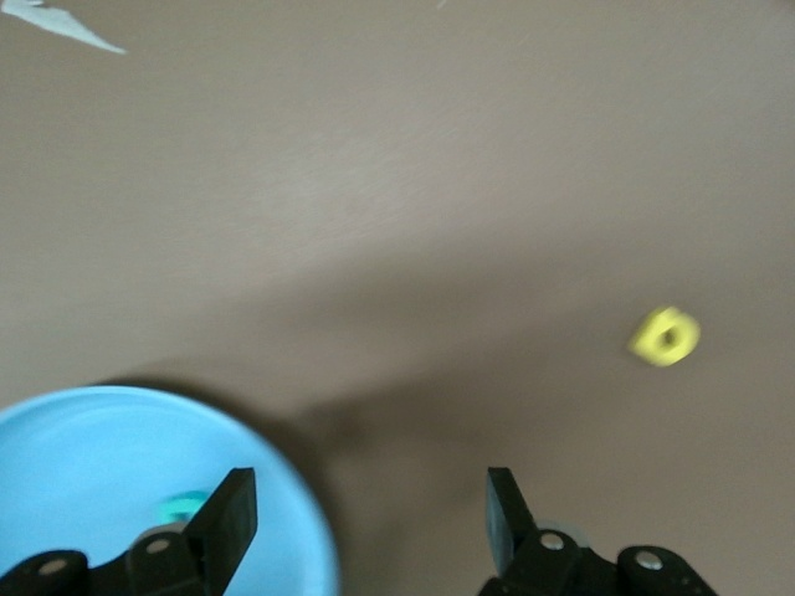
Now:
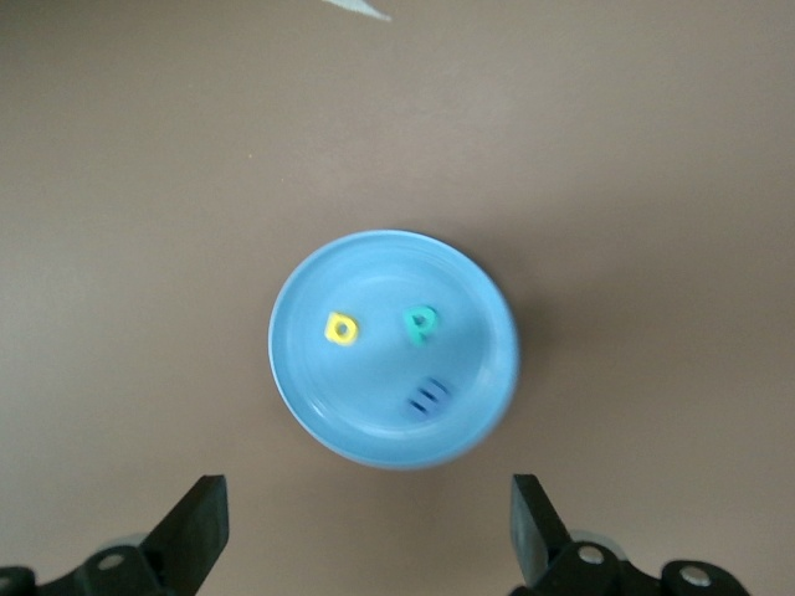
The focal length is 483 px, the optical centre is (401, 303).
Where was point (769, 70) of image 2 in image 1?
[673, 159]
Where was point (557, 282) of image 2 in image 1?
[398, 451]
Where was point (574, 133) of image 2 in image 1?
[414, 234]
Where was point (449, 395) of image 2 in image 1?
out of view
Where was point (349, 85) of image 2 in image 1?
[60, 147]
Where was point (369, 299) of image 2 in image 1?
[101, 485]
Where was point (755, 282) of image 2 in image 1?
[676, 447]
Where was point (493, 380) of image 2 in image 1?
out of view
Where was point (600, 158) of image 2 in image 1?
[454, 271]
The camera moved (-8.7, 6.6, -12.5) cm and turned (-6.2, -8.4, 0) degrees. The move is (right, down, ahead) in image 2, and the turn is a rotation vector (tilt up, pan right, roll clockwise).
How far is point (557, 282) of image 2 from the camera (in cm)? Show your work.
In image 1: (398, 451)
Lens distortion: small
Corrected for the turn = (398, 451) rotated by (6.2, 8.4, 0) degrees = (468, 397)
Disparity in y = 397 - 282 = 115 px
Pixels from centre = 397 - 303 = 94 px
Depth = (focal length · move down - pixels from centre · move ahead) / disparity = (483 · 6.6 - 94 · (-12.5)) / 115 = (3187.8 - (-1175)) / 115 = 4362.8 / 115 = 37.9 cm
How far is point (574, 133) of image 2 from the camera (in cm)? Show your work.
In image 1: (414, 234)
Lens distortion: small
Corrected for the turn = (414, 234) rotated by (6.2, 8.4, 0) degrees = (487, 178)
Disparity in x = 487 - 574 = -87 px
Pixels from centre = 487 - 401 = 86 px
Depth = (focal length · move right - pixels from centre · move ahead) / disparity = (483 · (-8.7) - 86 · (-12.5)) / (-87) = (-4202.1 - (-1075)) / (-87) = -3127.1 / (-87) = 35.9 cm
